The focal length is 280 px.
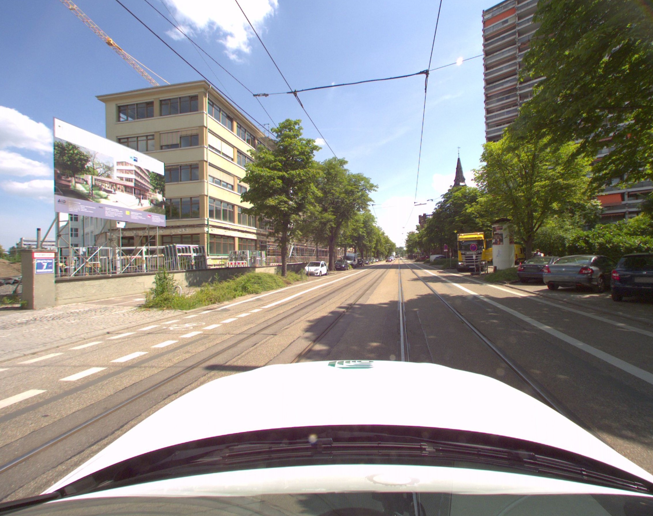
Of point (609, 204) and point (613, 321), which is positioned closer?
point (613, 321)

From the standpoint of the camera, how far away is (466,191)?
3360cm

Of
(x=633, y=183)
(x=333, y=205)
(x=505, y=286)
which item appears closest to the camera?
(x=633, y=183)

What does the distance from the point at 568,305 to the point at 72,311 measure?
15.8 meters

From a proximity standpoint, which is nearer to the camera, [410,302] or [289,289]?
[410,302]

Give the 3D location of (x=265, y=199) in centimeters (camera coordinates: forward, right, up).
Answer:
(1805, -379, 367)

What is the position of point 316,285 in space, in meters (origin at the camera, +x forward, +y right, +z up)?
(16.85, -0.56, -1.62)

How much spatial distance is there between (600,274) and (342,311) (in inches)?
408

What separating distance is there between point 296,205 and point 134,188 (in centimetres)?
855

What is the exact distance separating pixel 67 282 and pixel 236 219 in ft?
91.3

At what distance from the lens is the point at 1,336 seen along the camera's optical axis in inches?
276

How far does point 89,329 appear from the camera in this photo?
7463 mm

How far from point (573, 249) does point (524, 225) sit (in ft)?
17.3

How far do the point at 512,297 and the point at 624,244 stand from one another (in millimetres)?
11694

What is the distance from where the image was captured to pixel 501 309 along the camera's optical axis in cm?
758

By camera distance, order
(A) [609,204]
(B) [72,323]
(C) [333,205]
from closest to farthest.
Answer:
(B) [72,323]
(C) [333,205]
(A) [609,204]

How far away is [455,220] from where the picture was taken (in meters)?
33.6

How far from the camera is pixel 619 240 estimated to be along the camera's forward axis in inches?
630

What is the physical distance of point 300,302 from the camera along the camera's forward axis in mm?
10211

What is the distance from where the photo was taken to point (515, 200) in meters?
19.8

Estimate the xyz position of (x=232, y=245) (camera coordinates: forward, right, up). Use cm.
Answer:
(3785, -1217, 165)

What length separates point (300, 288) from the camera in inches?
612

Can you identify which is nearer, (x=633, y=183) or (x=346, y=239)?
(x=633, y=183)
